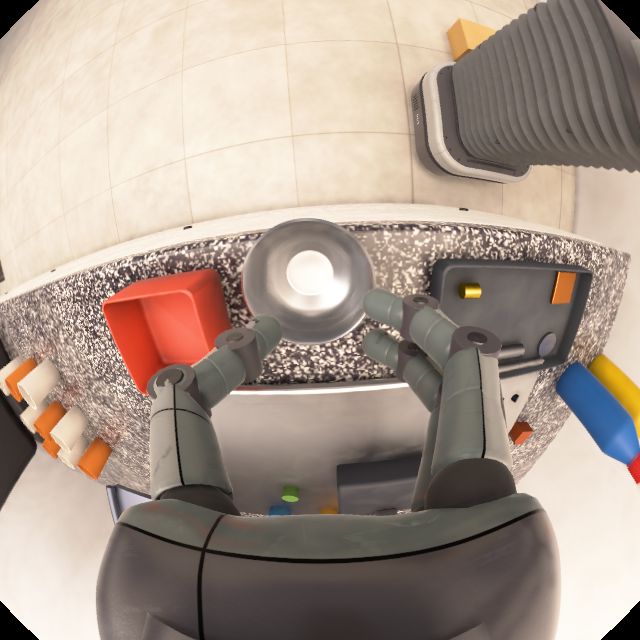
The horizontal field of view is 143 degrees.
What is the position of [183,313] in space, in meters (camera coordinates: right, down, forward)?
(-0.142, -0.007, 0.241)

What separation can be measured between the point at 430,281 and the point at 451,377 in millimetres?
186

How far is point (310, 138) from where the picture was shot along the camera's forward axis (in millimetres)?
877

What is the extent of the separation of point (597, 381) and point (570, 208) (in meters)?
1.479

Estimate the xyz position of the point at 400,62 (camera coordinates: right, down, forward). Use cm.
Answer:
(35.5, -113.5, 67.9)

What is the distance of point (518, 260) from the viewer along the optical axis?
212mm

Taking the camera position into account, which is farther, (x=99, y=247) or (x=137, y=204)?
(x=99, y=247)

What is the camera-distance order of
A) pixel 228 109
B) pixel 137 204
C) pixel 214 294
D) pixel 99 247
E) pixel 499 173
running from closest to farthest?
1. pixel 214 294
2. pixel 499 173
3. pixel 228 109
4. pixel 137 204
5. pixel 99 247

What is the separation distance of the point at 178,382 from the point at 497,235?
10.97 inches

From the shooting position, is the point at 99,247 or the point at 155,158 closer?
the point at 155,158

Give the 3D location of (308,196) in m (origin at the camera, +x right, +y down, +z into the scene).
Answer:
(-0.048, -0.520, 0.993)

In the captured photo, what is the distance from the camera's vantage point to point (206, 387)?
8.3 centimetres

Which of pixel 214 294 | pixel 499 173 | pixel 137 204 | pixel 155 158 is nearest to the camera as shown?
pixel 214 294

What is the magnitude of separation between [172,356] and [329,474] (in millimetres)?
284

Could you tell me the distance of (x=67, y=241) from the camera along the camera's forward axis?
1.017 meters

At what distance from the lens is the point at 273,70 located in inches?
28.19

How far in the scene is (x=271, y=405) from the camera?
10.87 inches

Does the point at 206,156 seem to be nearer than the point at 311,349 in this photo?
No

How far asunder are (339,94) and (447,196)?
65.5 cm

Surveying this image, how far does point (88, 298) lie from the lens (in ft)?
0.774

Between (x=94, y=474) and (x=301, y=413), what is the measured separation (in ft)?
1.684

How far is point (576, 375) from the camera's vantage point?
257 millimetres

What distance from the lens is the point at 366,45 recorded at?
644mm
